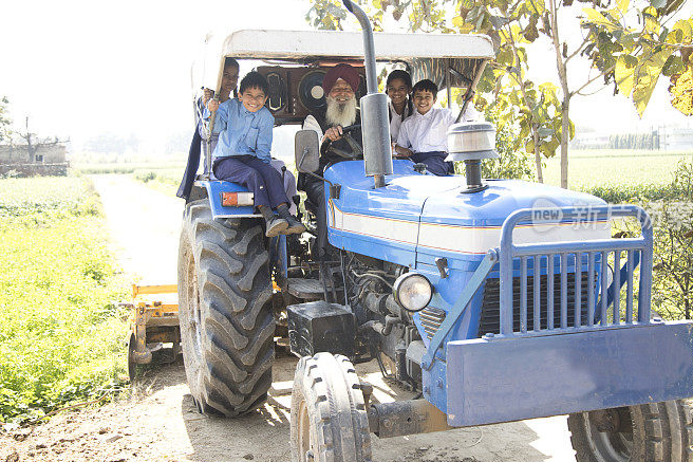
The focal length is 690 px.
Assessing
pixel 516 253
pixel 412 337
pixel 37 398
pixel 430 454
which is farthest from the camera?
pixel 37 398

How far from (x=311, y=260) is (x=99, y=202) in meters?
28.0

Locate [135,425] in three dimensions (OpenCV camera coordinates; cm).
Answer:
(-148, 136, 483)

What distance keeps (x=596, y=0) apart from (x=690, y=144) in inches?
1747

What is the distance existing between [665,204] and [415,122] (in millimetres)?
2794

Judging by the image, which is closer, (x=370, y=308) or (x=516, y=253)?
(x=516, y=253)

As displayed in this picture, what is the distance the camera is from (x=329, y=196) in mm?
4433

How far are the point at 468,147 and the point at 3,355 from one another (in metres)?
4.64

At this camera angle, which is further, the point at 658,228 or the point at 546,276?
the point at 658,228

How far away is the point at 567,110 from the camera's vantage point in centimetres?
649

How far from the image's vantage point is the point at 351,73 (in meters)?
4.99

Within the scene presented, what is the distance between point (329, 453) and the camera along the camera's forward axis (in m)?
2.85

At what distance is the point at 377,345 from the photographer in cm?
401

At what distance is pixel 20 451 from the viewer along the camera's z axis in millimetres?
4273

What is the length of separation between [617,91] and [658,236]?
146cm

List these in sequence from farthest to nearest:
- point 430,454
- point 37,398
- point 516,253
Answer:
point 37,398, point 430,454, point 516,253

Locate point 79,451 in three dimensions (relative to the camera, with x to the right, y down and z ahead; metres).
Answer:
(-1.67, 1.38, 4.32)

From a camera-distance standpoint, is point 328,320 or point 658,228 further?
point 658,228

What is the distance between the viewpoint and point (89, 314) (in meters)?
7.86

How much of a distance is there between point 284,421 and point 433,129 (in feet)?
7.54

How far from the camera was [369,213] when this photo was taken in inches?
151

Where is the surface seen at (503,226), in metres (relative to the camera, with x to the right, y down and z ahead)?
(0.63, -0.02, 2.75)

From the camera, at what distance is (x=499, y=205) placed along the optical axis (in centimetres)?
299
